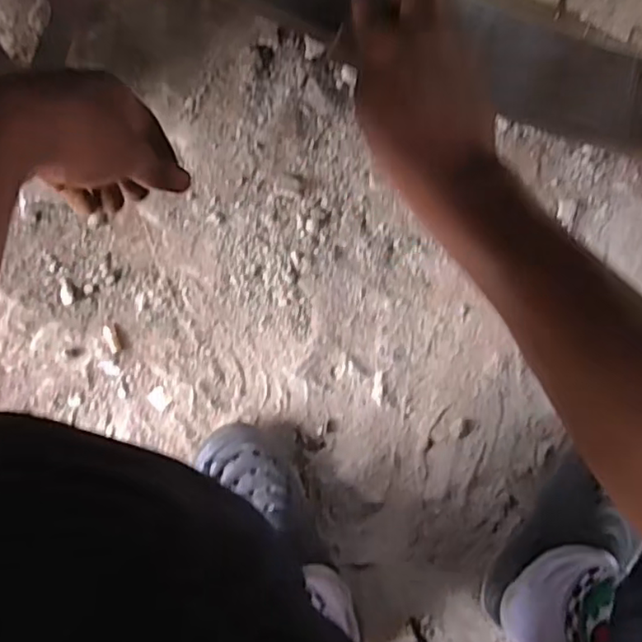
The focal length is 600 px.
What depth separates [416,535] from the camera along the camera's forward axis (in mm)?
643

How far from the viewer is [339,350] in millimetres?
644

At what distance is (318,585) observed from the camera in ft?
1.730

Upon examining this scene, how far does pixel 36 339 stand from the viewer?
0.654m

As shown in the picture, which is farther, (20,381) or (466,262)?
(20,381)

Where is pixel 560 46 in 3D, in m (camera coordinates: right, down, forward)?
(0.173, -0.197, 0.415)

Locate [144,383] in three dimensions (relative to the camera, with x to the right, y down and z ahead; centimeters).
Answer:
(-18.6, 6.7, 65.5)

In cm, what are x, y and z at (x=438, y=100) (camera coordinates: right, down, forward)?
(6.7, -12.4, 33.0)

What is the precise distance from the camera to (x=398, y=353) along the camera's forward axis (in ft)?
2.110

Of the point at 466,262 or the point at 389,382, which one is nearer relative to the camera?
the point at 466,262

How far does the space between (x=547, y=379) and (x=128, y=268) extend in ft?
1.591

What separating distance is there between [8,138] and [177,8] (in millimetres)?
441

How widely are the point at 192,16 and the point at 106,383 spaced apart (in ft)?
1.307

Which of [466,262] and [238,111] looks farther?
[238,111]

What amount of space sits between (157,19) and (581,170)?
1.595 feet

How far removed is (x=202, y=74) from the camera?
634 mm

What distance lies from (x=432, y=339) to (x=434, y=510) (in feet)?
0.603

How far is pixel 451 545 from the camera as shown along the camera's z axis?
639 mm

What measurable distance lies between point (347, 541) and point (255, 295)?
27.9 cm

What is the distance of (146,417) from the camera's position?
2.133 ft

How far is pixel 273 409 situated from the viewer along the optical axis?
648 millimetres
